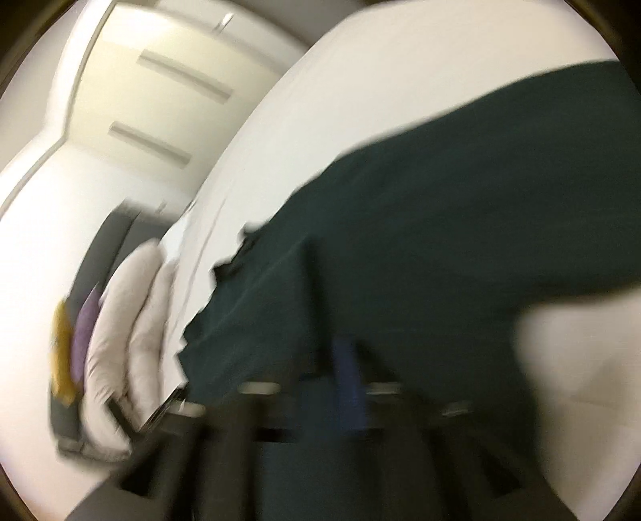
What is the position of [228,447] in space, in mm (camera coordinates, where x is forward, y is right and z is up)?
(51, -25, -45)

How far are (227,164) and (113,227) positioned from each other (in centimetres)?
138.4

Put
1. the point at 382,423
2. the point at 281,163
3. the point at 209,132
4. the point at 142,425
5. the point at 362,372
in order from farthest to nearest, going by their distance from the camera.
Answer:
the point at 209,132, the point at 142,425, the point at 281,163, the point at 362,372, the point at 382,423

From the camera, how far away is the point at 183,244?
103.0 cm

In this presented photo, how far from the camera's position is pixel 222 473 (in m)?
0.04

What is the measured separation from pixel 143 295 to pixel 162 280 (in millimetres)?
115

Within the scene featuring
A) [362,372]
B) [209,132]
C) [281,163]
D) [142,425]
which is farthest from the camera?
[209,132]

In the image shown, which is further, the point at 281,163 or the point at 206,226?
the point at 206,226

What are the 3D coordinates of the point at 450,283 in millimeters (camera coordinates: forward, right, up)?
(103, 60, -3)

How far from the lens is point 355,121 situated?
0.21m

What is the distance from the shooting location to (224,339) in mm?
248

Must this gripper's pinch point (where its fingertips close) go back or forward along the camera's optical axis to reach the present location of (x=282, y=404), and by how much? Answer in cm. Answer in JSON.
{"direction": "back", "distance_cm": 5.6}

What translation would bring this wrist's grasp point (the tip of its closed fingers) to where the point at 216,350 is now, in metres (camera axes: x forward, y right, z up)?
(0.134, -0.124, -0.050)

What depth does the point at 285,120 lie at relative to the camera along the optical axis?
0.41 m

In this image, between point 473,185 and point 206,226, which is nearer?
point 473,185

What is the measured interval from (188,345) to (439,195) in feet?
1.31

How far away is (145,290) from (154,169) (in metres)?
1.87

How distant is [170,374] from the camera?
533 mm

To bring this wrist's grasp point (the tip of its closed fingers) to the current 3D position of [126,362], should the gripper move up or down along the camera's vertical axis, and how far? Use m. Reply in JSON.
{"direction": "down", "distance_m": 0.258}

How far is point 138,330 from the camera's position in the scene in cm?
69.9

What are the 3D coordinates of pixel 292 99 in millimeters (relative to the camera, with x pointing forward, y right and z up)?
(457, -65, 407)

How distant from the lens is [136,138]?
5.138 ft

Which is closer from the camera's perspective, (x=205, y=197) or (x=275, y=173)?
(x=275, y=173)

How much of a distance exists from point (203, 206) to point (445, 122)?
0.96m

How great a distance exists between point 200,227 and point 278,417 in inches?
31.92

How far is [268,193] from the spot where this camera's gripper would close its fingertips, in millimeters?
255

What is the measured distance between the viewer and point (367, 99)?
20.4 cm
